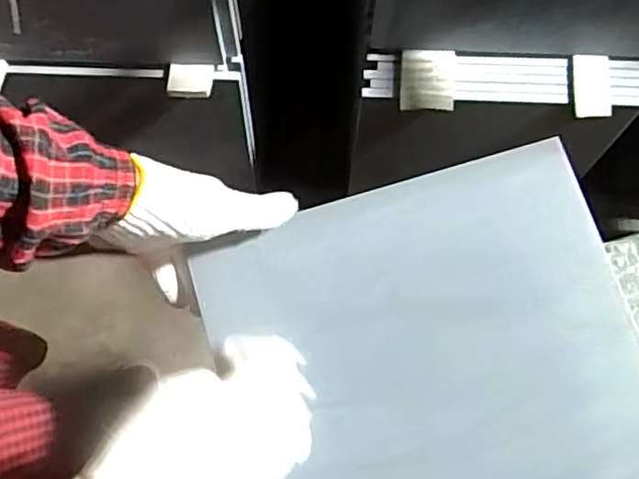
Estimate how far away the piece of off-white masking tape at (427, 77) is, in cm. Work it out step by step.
Endpoints: (427, 50), (427, 109)
Real span ~ 6.3 cm
Apparent span = 109 - 50 = 59 px
Focal length ~ 620 px
Depth = focal length * real span / apparent span = 620 * 6.3 / 59 = 66.2 cm
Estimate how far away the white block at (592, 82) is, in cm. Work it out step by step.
Endpoints: (590, 54), (593, 118)
Real span ~ 6.8 cm
Apparent span = sqrt((593 - 590)**2 + (118 - 54)**2) = 64 px
Depth = focal length * real span / apparent span = 620 * 6.8 / 64 = 65.9 cm
